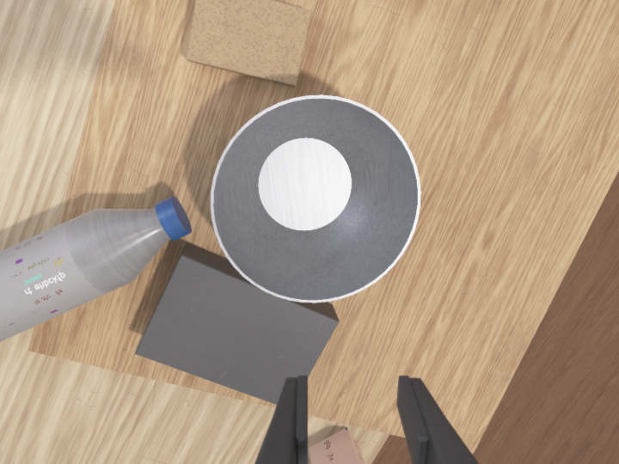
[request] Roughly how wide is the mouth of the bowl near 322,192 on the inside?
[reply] Approx. 14 centimetres.
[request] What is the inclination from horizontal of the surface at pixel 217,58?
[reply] Approx. 0 deg.
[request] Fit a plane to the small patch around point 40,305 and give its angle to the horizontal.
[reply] Approx. 24 deg.
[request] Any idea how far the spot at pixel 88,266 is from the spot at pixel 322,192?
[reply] Approx. 18 centimetres.
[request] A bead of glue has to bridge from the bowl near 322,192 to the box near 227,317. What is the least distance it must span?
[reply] Approx. 2 centimetres.
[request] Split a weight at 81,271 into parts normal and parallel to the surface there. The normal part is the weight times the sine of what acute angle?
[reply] Approx. 87 deg.
